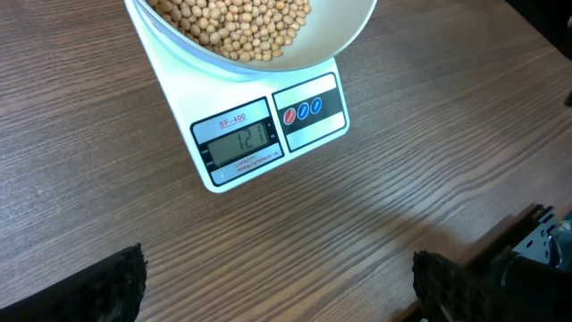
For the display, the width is 21mm.
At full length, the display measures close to 50mm.
